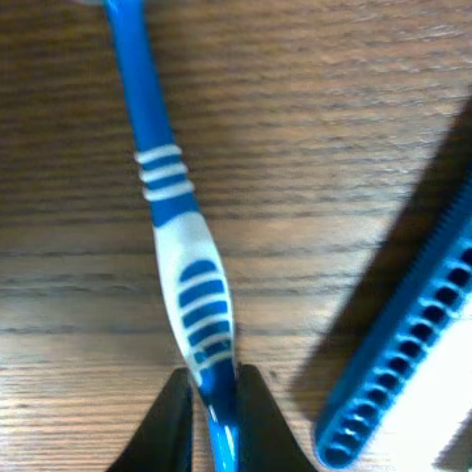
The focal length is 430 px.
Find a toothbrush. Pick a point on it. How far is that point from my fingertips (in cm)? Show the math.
Where the fingertips would meet: at (202, 390), depth: about 9.5 cm
Toothbrush: at (194, 281), depth: about 9.0 cm
Forward = object depth - fingertip depth = 9.0 - 9.5 = -0.5 cm
Right of the fingertips: about -0.2 cm
Down from the fingertips: about -2.5 cm
Straight-line distance = sqrt(forward^2 + right^2 + down^2) = sqrt((-0.5)^2 + (-0.2)^2 + (-2.5)^2) = 2.6 cm
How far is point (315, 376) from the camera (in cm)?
10.3
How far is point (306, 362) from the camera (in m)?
0.102
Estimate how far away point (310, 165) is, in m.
0.086
